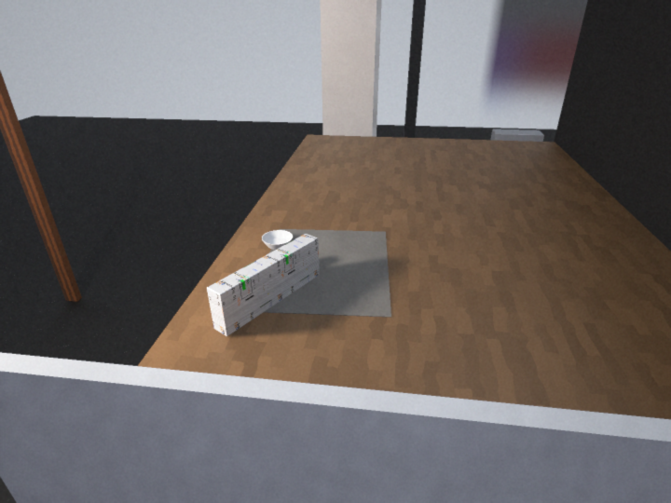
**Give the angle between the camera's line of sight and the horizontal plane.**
30°

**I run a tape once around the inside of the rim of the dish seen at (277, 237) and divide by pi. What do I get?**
67 millimetres

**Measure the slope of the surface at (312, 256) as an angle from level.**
90°

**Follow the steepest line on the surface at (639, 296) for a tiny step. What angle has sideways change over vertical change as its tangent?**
90°

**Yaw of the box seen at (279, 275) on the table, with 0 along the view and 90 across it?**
38°

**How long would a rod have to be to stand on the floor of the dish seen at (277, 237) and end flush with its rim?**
15 millimetres

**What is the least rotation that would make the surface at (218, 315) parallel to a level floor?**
90°

